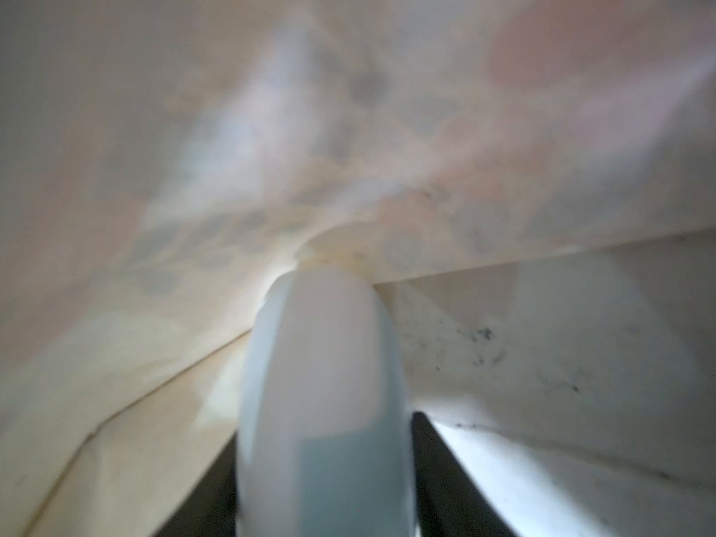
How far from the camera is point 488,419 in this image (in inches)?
4.59

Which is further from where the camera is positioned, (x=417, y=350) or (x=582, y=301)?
(x=417, y=350)

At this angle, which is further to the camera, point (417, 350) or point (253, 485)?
point (417, 350)

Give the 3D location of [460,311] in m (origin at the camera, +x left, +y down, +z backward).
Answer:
(-0.040, 0.016, -0.123)

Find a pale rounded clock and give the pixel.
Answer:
(319,352)

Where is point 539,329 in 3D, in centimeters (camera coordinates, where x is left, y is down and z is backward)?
(-5.9, 1.9, -10.4)

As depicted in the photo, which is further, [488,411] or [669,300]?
[488,411]

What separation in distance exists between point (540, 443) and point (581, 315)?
0.042 meters

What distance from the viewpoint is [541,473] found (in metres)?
0.105

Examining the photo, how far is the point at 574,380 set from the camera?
97 mm

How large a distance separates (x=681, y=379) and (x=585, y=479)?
0.126 ft

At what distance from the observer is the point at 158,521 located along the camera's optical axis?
0.465 ft

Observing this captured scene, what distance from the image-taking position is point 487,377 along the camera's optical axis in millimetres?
116

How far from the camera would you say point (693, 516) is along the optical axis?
0.082 meters

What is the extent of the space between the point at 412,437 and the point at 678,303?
0.074 m

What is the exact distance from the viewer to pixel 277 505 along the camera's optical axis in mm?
63

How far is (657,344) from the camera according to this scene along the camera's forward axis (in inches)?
3.31

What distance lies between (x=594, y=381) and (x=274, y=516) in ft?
0.307
